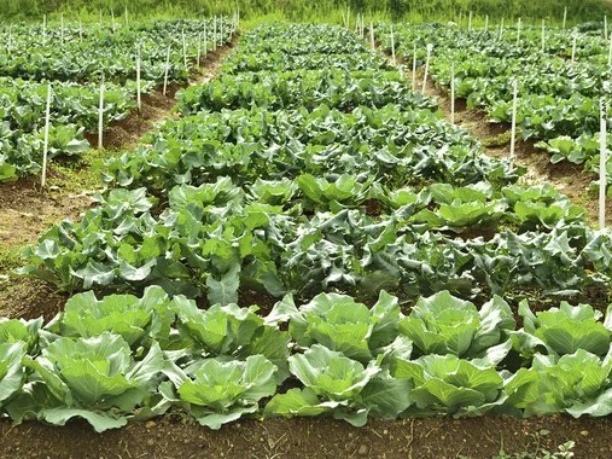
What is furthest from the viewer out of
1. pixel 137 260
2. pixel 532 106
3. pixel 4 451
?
pixel 532 106

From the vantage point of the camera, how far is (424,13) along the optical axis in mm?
35683

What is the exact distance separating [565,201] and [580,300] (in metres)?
1.41

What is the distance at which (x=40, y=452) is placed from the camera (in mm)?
3536

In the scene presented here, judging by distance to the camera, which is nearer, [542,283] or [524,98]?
[542,283]

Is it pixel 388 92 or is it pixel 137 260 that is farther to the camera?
pixel 388 92

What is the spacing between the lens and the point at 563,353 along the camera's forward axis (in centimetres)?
409

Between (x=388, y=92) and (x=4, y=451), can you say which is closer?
(x=4, y=451)

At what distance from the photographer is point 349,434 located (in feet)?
12.0

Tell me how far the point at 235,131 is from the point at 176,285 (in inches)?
179

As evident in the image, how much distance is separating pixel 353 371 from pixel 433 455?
527mm

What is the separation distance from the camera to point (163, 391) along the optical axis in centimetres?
368

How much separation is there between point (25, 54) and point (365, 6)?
21290mm

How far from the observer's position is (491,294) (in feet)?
17.3

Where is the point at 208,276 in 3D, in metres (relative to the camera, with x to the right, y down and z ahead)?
(-0.65, 0.31, 5.19)

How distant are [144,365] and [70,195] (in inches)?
204

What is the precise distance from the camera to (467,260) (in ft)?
17.4

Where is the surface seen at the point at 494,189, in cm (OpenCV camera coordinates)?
(192, -41, 797)

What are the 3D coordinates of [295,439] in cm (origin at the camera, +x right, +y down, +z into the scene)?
(-5, 98, 364)

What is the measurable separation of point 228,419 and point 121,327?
2.90 ft

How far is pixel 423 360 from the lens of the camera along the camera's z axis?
12.6 feet

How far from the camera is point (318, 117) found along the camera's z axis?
34.4ft

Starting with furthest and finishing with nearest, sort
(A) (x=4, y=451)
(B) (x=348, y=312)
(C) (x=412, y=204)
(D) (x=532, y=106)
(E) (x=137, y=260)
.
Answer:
(D) (x=532, y=106), (C) (x=412, y=204), (E) (x=137, y=260), (B) (x=348, y=312), (A) (x=4, y=451)
